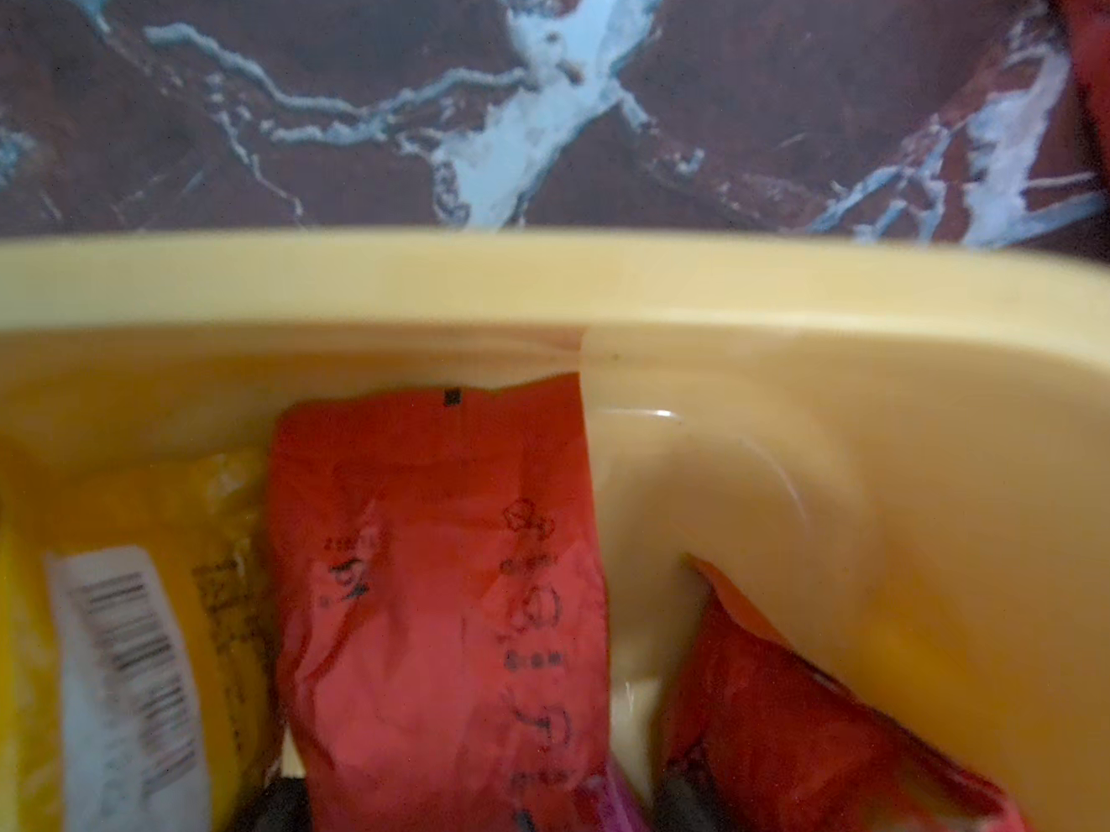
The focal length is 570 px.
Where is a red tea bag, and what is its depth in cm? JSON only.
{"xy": [441, 583], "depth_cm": 8.4}
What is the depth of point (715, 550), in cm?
10.8
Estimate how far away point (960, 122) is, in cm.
9.4
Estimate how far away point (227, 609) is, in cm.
8.6
